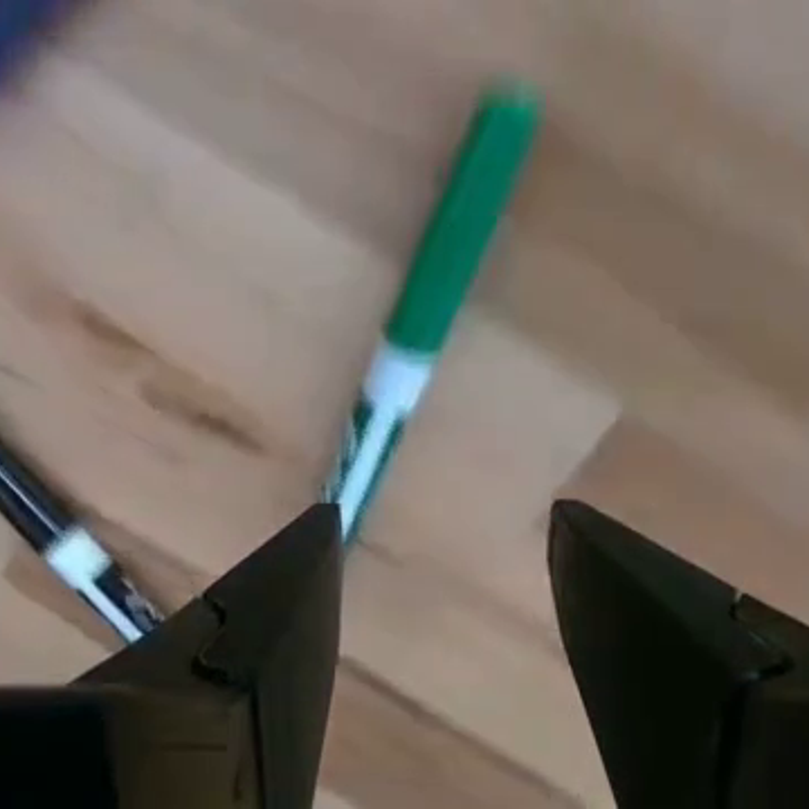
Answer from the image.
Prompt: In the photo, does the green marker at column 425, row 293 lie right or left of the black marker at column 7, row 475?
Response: Right

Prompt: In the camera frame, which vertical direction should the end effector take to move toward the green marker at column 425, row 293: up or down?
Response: Up

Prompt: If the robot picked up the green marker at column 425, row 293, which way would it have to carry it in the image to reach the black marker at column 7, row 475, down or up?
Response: Down

